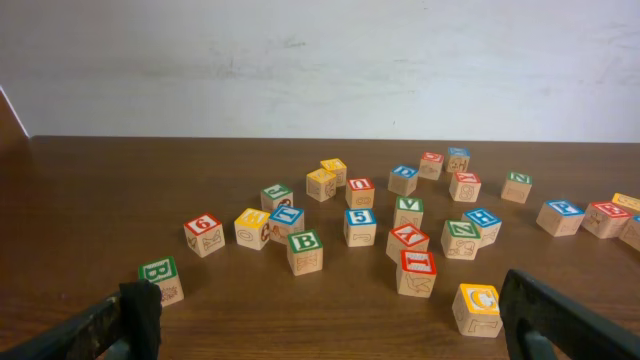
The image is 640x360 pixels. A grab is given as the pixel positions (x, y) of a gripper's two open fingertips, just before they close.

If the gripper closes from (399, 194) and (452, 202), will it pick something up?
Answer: No

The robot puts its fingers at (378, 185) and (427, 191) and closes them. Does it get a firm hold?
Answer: Yes

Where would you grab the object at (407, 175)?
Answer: [[382, 182], [423, 189]]

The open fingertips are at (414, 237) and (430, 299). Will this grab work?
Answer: Yes

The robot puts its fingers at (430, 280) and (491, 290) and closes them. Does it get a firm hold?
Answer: No

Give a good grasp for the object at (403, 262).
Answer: [[384, 264], [438, 264]]

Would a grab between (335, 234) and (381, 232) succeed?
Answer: Yes

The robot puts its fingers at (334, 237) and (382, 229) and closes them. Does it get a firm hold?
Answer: Yes

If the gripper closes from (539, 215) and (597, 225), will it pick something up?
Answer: No

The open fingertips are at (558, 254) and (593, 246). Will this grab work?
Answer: No

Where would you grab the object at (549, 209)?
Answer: [[529, 213], [587, 234]]

